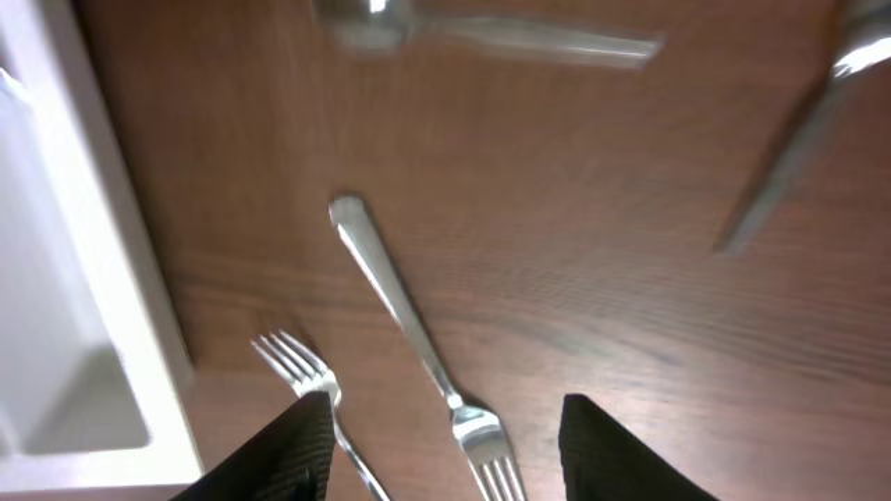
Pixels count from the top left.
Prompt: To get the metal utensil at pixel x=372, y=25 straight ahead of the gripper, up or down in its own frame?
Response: up

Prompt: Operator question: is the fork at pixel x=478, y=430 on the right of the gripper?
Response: yes

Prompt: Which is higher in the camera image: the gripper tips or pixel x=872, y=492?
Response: the gripper tips

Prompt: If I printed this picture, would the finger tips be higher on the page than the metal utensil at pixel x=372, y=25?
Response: no

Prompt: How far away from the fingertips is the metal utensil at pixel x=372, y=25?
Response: ~166 millimetres

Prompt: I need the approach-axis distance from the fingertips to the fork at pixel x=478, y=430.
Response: ~109 millimetres

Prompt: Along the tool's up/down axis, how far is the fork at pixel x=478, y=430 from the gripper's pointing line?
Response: 119 millimetres down

